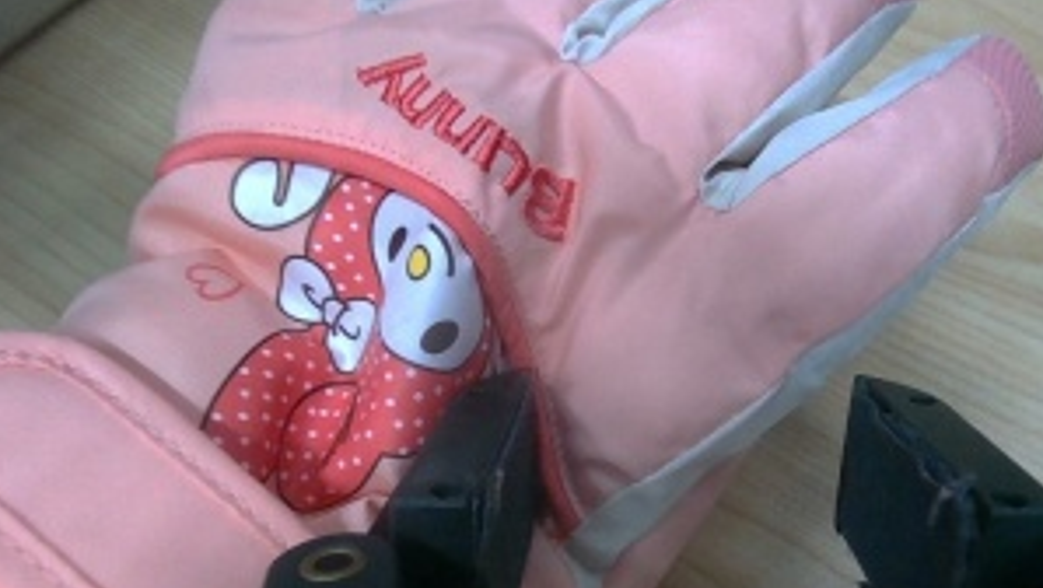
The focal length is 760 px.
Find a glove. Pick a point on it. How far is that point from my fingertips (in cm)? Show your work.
Where the fingertips would meet: pixel (675, 446), depth ≈ 11.2 cm
Glove: pixel (551, 180), depth ≈ 9.1 cm
Ahead = object depth - fingertip depth = 9.1 - 11.2 = -2.1 cm
Right of the fingertips ≈ -1.6 cm
Down from the fingertips ≈ -3.3 cm
Straight-line distance = sqrt(ahead^2 + right^2 + down^2) = sqrt((-2.1)^2 + (-1.6)^2 + (-3.3)^2) = 4.2 cm
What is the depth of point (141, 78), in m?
0.213
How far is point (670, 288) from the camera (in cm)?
9.5
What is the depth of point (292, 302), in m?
0.093
